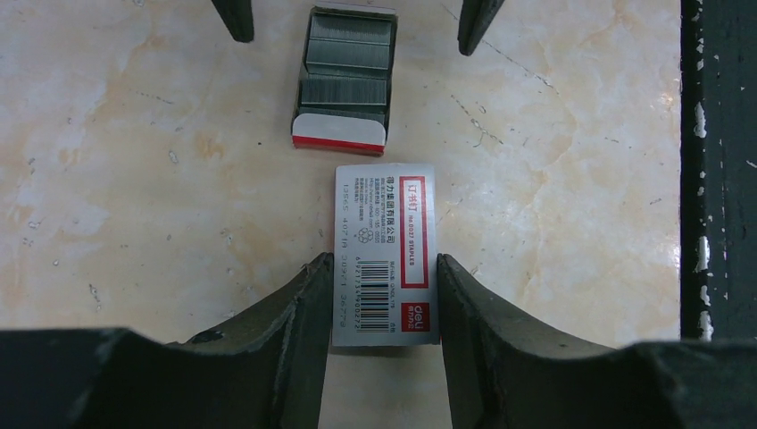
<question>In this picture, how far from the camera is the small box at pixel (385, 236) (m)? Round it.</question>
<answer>Depth: 0.15 metres.</answer>
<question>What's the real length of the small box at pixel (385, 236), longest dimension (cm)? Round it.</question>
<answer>It's 7 centimetres long.</answer>
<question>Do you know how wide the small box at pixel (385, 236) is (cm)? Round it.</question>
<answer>My estimate is 4 centimetres.</answer>
